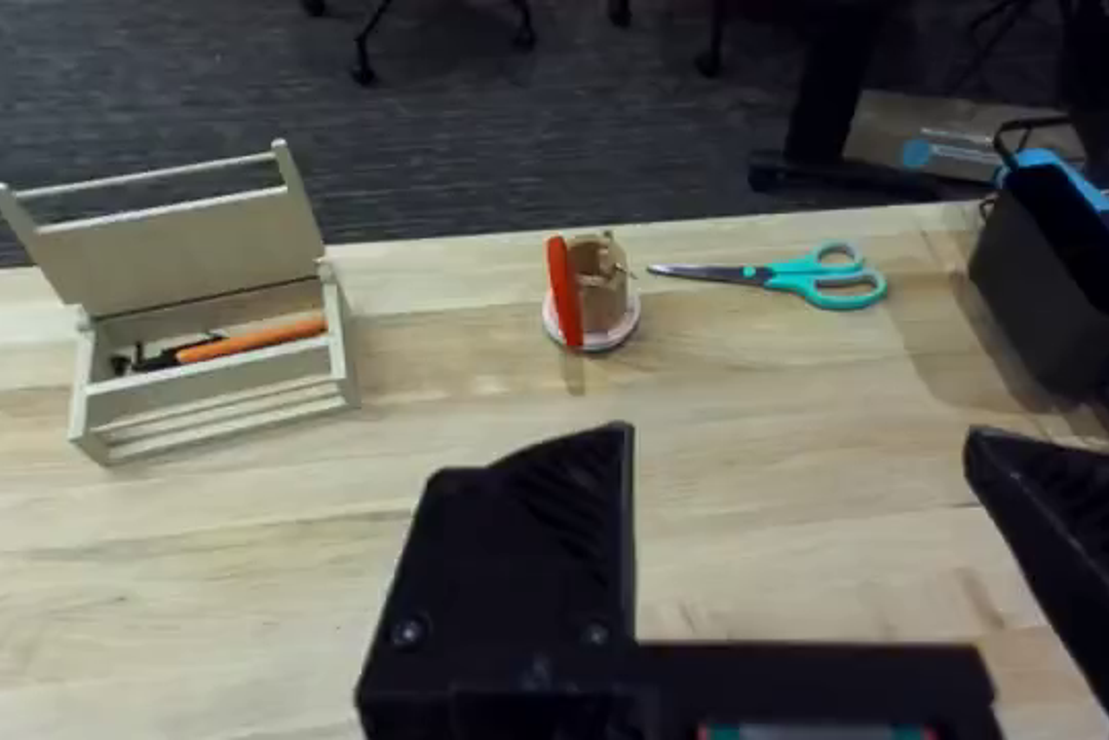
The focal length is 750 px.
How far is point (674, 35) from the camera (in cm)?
245.2
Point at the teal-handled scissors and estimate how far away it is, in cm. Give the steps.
Position in the image: (801, 276)
Endpoints: (672, 276), (882, 276)
Apparent size = 882 - 672 = 210 px
True size ~ 18.5 cm
Depth = focal length * true size / apparent size = 750 * 18.5 / 210 = 66.1 cm
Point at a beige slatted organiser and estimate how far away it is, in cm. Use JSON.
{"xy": [185, 268], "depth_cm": 56.2}
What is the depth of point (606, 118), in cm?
219.4
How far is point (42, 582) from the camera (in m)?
0.49
